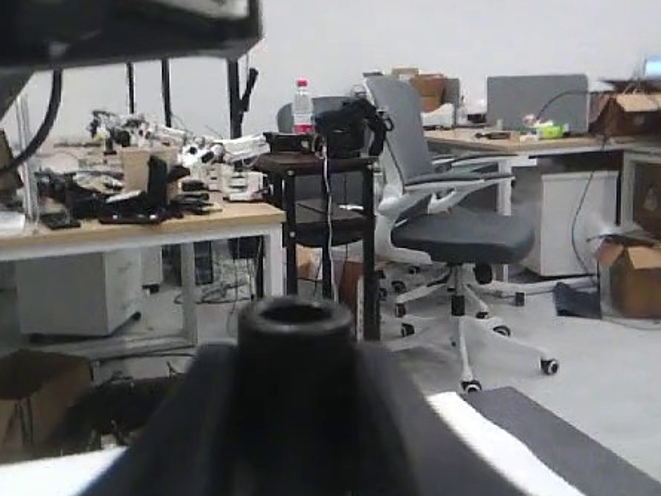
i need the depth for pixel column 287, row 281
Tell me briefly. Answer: Maybe 208 cm.
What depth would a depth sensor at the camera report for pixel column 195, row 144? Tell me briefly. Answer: The depth is 199 cm.
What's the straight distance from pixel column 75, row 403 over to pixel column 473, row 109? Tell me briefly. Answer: My estimate is 346 cm.
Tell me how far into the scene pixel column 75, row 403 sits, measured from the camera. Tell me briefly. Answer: It's roughly 204 cm from the lens.
